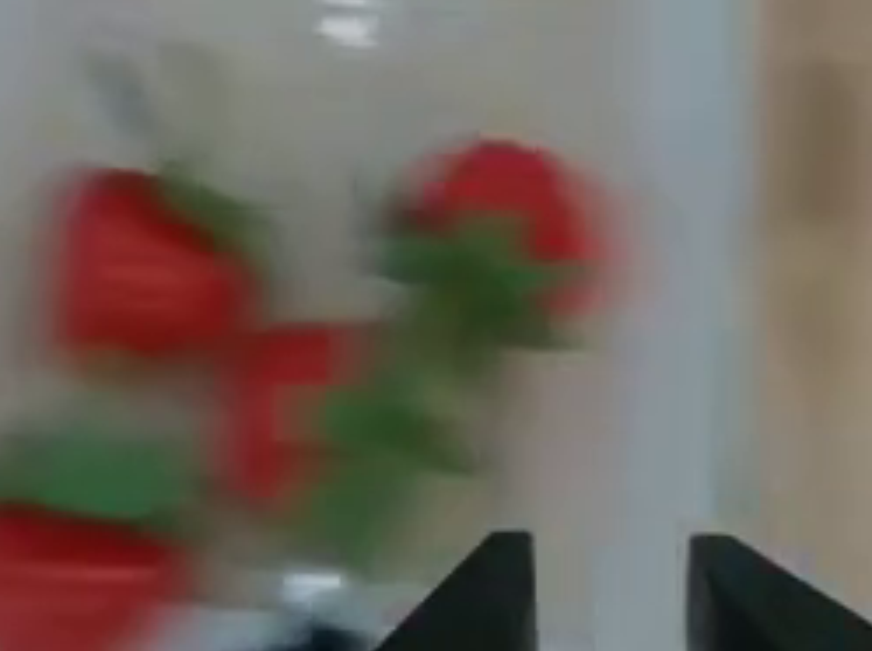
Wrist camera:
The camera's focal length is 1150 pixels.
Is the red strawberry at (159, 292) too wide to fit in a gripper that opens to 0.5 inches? Yep.
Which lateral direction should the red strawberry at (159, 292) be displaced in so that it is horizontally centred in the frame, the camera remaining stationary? Right.
